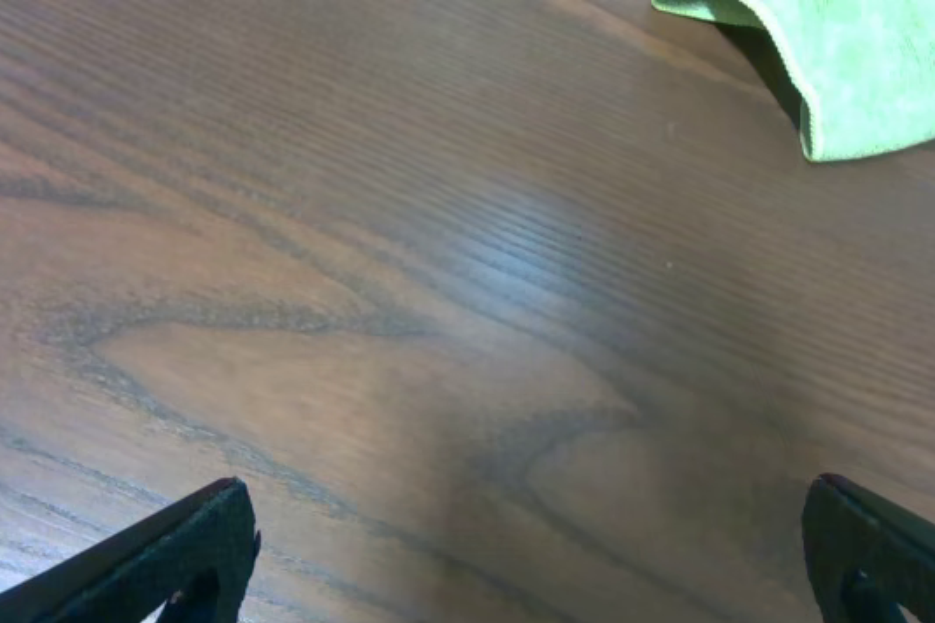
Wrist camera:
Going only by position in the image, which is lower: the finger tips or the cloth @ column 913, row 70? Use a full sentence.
In the image, the finger tips appear lower than the cloth @ column 913, row 70.
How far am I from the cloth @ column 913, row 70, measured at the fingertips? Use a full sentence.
The distance separating the cloth @ column 913, row 70 from the fingertips is 29.9 cm.
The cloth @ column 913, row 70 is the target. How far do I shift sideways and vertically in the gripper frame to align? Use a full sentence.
It's 18.7 cm to the right and 6.5 cm up in the gripper's frame.
